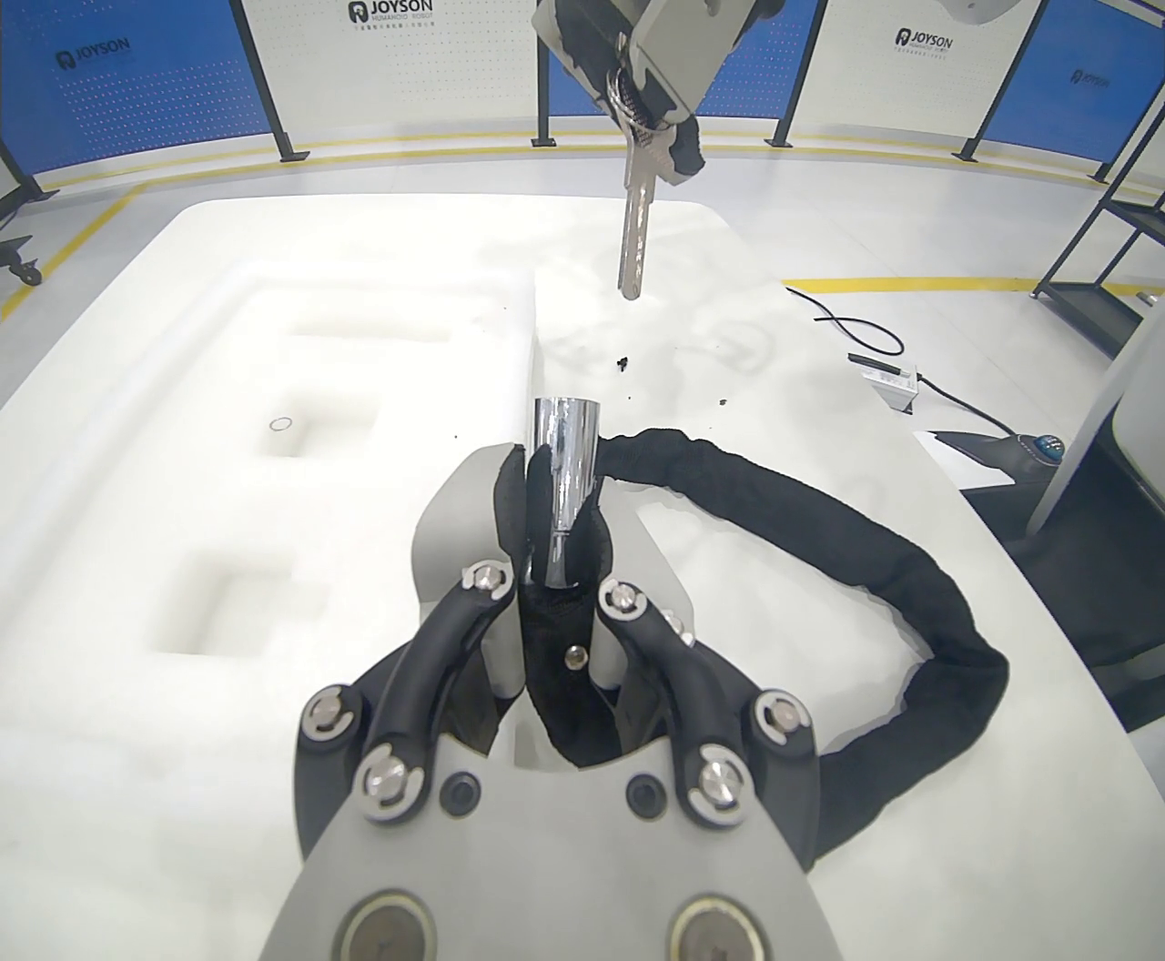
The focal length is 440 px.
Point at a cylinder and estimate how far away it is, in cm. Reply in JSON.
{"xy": [564, 439], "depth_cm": 11.8}
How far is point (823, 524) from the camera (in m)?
0.210
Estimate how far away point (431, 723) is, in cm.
6.6
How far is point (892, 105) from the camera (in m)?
2.701
